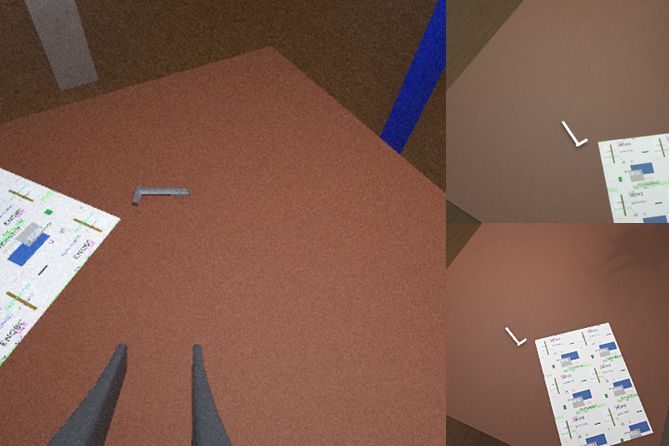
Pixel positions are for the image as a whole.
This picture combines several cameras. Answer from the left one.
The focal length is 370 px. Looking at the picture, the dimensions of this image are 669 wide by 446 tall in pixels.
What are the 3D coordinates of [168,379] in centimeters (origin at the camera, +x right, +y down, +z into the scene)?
(-4.8, 13.5, 31.0)

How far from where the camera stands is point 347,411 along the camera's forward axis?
297 millimetres

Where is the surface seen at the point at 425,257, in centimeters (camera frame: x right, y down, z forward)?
(20.6, 3.6, 38.5)

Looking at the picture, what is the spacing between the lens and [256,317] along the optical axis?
0.345 m

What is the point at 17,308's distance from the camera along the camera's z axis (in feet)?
1.140

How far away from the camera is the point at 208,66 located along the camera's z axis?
0.614m

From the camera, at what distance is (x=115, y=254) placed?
1.271 feet

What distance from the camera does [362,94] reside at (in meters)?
2.099

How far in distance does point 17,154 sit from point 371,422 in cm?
50.7

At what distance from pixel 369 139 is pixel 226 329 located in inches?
12.78

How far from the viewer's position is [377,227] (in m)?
0.409

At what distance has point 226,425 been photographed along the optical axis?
11.37 inches
